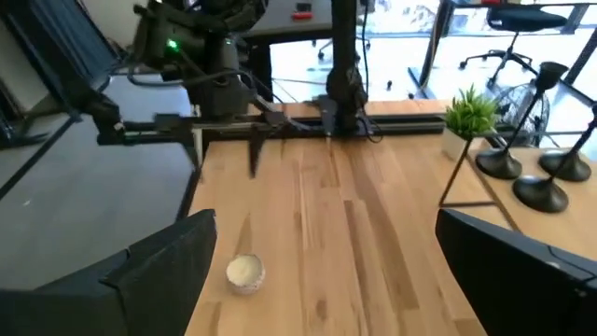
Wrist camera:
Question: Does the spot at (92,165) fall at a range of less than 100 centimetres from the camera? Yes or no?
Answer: No

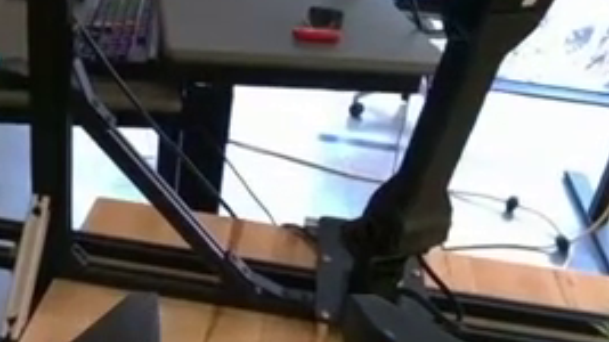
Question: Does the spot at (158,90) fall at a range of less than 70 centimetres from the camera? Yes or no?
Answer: No

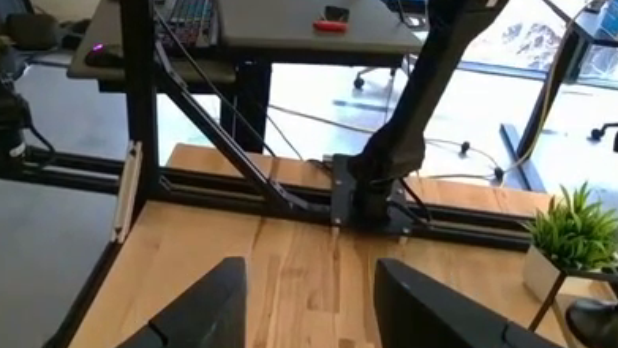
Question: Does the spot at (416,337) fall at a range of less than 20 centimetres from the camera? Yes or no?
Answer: Yes

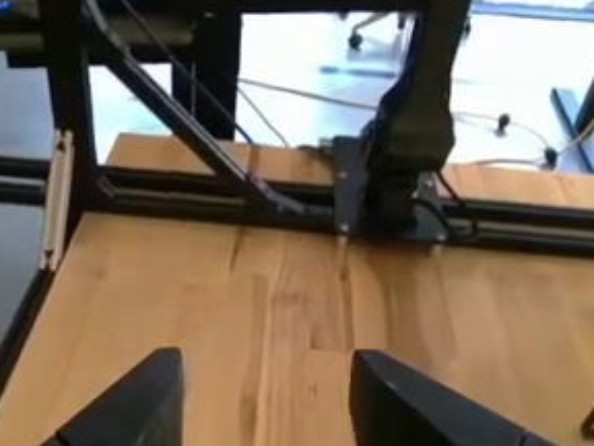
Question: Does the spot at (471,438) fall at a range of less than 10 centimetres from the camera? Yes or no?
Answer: Yes

